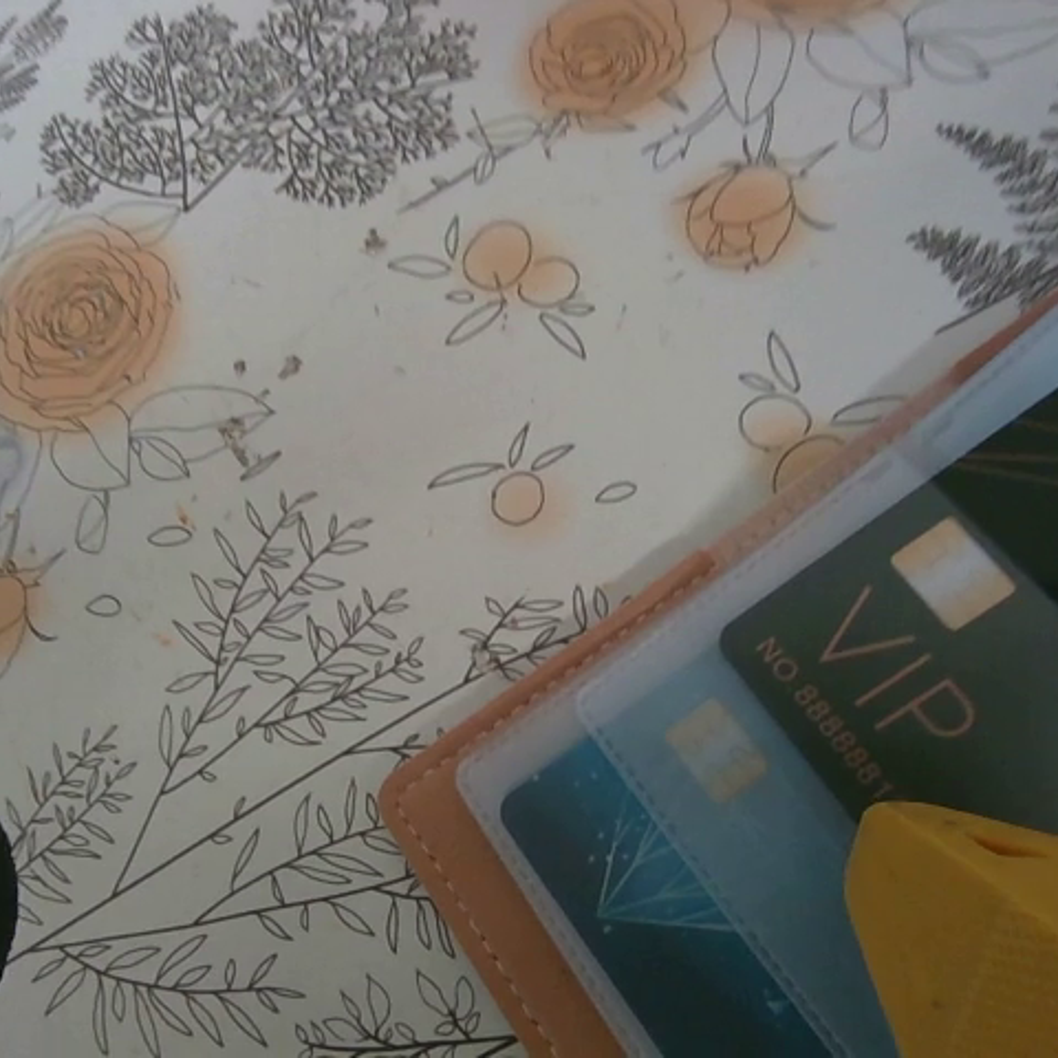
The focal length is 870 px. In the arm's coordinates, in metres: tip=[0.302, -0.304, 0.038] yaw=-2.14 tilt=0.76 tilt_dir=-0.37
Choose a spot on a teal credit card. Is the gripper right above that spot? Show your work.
Teal credit card: at (651, 915)
Where the gripper would land: (465, 839)
Offset right in the picture ≈ 0.024 m
Offset up in the picture ≈ -0.010 m
Picture right, in the arm's axes = (cos(yaw), sin(yaw)) = (cos(-2.14), sin(-2.14)) = (-0.539, -0.842)
Picture up, in the arm's axes = (-sin(yaw), cos(yaw)) = (0.842, -0.539)
Move = offset right × picture right + offset up × picture up = 0.024 × (-0.539, -0.842) + (-0.010) × (0.842, -0.539) = (-0.021, -0.015) m
Goal = tip + move = (0.302, -0.304) + (-0.021, -0.015) = (0.281, -0.319) m
Distance to move = √((-0.021)² + (-0.015)²) = 0.026 m
Lined up (within 0.02 m)? 0.026 ≥ 0.02, so no
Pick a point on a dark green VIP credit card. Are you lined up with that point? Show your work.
Dark green VIP credit card: at (948, 596)
Where the gripper would land: (465, 839)
Offset right in the picture ≈ 0.061 m
Offset up in the picture ≈ 0.027 m
Picture right, in the arm's axes = (cos(yaw), sin(yaw)) = (cos(-2.14), sin(-2.14)) = (-0.539, -0.842)
Picture up, in the arm's axes = (-sin(yaw), cos(yaw)) = (0.842, -0.539)
Move = offset right × picture right + offset up × picture up = 0.061 × (-0.539, -0.842) + 0.027 × (0.842, -0.539) = (-0.010, -0.066) m
Goal = tip + move = (0.302, -0.304) + (-0.010, -0.066) = (0.292, -0.370) m
Distance to move = √((-0.010)² + (-0.066)²) = 0.067 m
Lined up (within 0.02 m)? 0.067 ≥ 0.02, so no
